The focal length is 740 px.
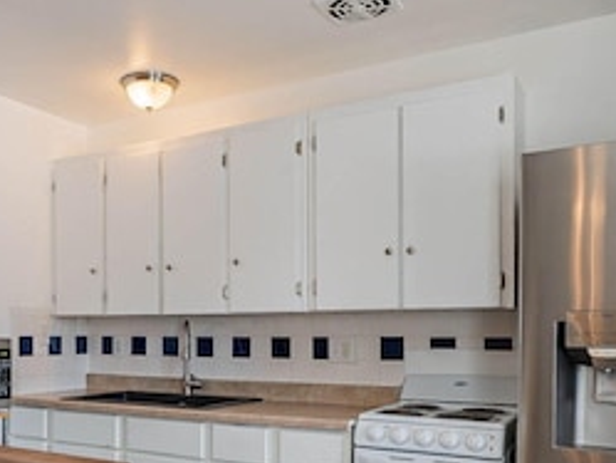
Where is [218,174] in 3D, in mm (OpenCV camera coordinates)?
(-434, -257, 3508)

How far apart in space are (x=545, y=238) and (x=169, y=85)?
73.3 inches

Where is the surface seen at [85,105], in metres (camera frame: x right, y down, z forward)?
(-1.21, -0.67, 3.94)

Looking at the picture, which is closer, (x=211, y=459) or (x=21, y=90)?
(x=211, y=459)

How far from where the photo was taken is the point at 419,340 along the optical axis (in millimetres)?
3331

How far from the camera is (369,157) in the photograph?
3189 millimetres

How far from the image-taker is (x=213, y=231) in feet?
11.5

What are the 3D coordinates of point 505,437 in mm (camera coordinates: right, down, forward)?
(644, 693, 2530)

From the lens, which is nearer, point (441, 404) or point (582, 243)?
point (582, 243)

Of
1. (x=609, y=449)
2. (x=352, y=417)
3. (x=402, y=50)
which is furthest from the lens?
(x=402, y=50)

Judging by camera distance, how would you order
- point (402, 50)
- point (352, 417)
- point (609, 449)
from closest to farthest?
point (609, 449)
point (352, 417)
point (402, 50)

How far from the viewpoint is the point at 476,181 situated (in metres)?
3.00

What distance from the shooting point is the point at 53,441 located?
3302mm

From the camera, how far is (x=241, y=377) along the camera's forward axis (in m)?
3.70

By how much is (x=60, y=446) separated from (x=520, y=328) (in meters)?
2.13

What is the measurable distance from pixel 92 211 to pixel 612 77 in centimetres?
243

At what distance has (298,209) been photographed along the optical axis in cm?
332

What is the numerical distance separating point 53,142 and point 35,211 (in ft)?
1.42

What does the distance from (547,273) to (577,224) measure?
0.17 metres

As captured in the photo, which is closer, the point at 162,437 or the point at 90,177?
the point at 162,437

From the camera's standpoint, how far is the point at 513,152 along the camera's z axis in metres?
2.99

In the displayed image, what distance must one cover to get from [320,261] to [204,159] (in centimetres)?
78

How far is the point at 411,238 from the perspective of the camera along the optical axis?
10.1 feet
